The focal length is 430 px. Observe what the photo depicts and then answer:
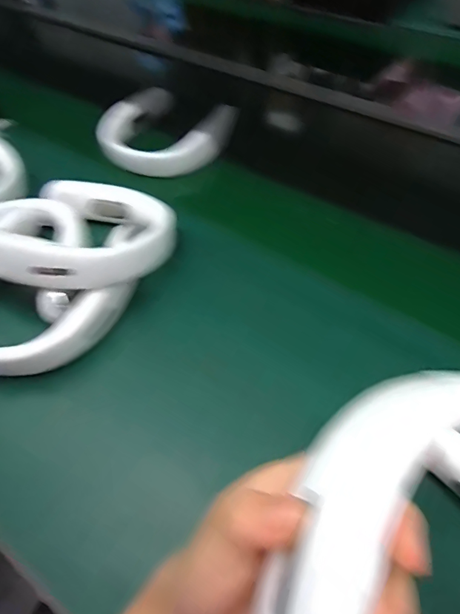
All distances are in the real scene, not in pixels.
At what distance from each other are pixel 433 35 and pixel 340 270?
3.679ft

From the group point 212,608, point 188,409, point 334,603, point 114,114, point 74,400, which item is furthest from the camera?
point 114,114

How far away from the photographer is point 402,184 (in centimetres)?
106.9

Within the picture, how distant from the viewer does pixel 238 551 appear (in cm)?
18.8

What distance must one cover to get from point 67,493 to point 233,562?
14.53 inches

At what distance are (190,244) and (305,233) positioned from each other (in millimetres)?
154

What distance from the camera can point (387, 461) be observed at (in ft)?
0.567

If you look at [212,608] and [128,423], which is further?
[128,423]

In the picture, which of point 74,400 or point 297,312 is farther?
point 297,312

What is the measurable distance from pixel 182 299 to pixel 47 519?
0.855 ft

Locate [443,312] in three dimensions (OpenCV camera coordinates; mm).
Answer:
(262, 6, 513)

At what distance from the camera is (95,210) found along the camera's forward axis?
0.571 meters

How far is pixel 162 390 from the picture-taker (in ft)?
1.764

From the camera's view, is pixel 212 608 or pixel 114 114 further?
pixel 114 114

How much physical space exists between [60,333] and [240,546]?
33.9cm

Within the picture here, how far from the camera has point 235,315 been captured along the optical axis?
0.559 metres

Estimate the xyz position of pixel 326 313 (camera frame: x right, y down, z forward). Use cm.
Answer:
(12.9, 0.6, 56.4)

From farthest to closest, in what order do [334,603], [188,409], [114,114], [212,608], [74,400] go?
[114,114]
[188,409]
[74,400]
[212,608]
[334,603]

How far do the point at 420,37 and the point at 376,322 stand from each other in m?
1.163

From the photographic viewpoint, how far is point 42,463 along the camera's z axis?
0.498m

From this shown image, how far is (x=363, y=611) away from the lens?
0.157 metres

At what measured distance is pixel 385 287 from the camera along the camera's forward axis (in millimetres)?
544

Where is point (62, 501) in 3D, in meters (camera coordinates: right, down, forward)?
(-0.172, 0.198, 0.504)
